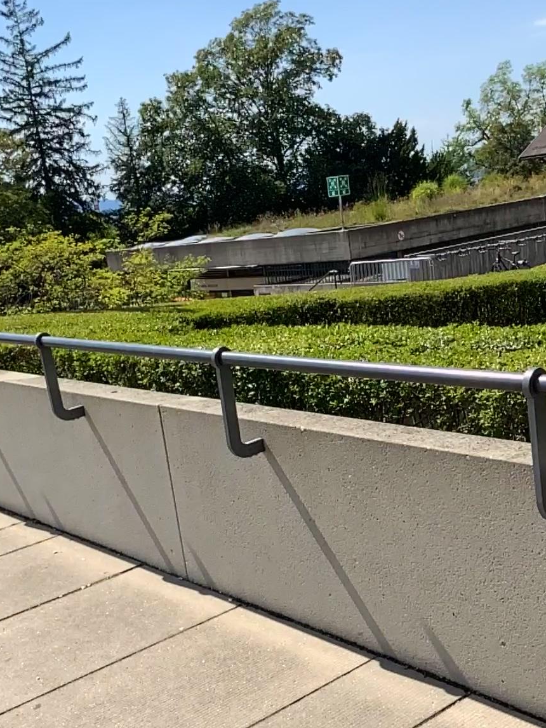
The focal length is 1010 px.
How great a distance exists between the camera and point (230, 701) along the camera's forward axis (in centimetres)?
315

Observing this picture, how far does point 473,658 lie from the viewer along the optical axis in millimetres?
3014

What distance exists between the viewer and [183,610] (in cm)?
396

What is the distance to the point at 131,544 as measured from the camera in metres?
4.54

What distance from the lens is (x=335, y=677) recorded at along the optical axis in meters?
3.22

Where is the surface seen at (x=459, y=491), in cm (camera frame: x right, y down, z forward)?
(55, 38, 295)

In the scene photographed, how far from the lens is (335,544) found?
3.42 meters

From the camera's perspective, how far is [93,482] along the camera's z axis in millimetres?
4723

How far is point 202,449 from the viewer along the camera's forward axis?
3.96 metres

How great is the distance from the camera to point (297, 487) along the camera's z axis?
352cm
